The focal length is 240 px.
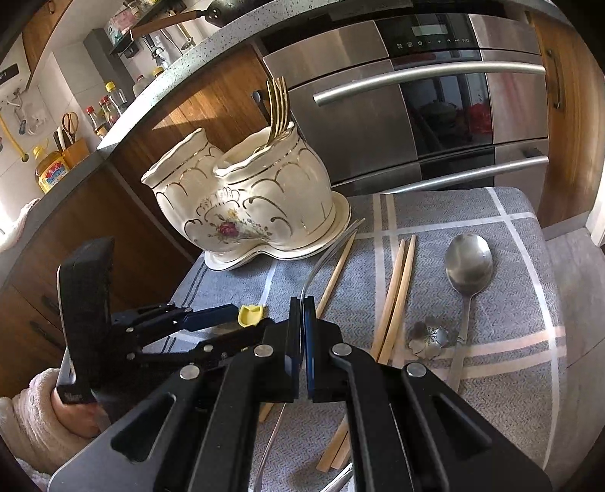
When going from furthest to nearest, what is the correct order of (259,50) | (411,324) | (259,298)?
(259,50) > (259,298) > (411,324)

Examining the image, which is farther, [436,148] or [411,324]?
[436,148]

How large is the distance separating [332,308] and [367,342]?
1.71 inches

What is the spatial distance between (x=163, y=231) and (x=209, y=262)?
445 mm

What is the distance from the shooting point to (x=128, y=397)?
0.283ft

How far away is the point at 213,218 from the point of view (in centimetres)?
20.4

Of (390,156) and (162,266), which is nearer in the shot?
(390,156)

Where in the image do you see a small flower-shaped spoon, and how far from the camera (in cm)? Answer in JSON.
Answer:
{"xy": [430, 336], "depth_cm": 13.0}

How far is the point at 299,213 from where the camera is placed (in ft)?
0.609

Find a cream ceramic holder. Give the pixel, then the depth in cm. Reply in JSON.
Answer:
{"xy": [245, 203], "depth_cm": 17.9}

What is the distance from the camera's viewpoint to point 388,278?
0.180m

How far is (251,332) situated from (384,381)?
0.135m

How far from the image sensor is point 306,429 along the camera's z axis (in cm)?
12.3

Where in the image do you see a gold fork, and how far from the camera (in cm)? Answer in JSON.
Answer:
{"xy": [277, 108], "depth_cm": 14.2}

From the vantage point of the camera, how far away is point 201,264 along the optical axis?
31.7 cm

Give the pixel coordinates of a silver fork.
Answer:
(321, 261)

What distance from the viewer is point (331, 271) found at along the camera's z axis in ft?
0.698

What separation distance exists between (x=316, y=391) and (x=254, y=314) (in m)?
0.157

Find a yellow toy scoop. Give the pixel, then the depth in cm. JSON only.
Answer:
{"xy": [251, 314], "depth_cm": 21.4}

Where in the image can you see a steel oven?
(435, 111)

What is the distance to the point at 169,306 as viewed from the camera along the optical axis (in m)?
0.207

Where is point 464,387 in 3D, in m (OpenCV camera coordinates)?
(0.099, 0.085, 0.098)

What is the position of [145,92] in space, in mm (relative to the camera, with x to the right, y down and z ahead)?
(-297, -294, 301)
